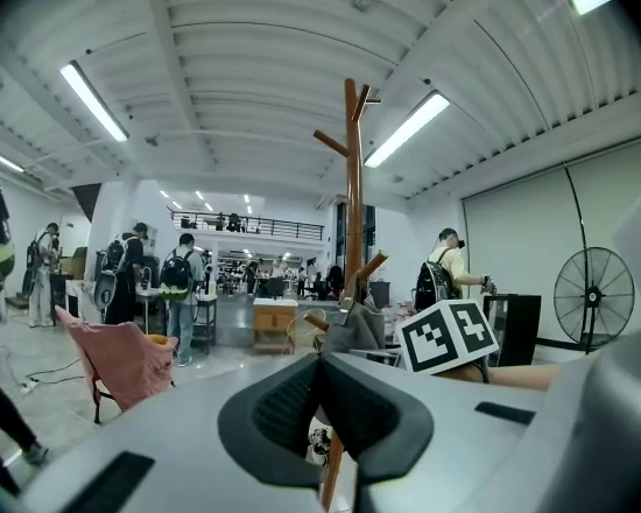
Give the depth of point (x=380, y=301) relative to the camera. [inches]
roughly 149.5 in

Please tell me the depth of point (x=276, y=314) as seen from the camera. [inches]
roughly 99.3 in

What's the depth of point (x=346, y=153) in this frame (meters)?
roughly 0.398 m

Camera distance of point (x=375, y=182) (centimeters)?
roughly 333.0 cm

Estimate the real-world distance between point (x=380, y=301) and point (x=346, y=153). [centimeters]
roughly 385.3 cm

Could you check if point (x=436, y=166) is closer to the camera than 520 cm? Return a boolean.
true

